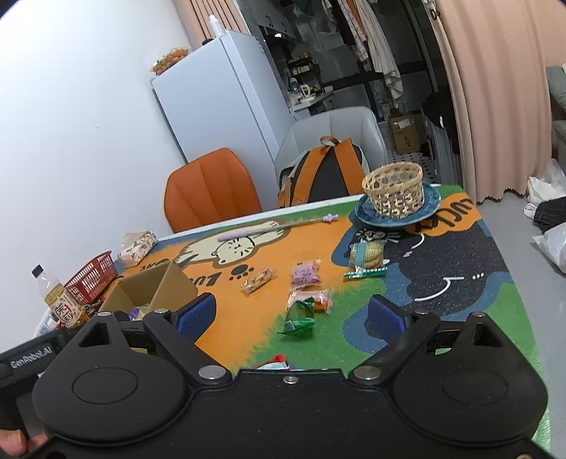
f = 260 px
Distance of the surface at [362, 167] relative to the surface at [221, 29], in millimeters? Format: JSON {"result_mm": 1106}
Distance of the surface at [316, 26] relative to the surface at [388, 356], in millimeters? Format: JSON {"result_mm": 3669}
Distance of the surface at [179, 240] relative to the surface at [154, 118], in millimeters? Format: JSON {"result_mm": 827}
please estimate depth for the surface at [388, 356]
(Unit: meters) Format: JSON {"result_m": 0.063}
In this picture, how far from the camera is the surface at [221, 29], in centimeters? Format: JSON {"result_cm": 107.3}
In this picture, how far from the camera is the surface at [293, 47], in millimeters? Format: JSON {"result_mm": 2691}
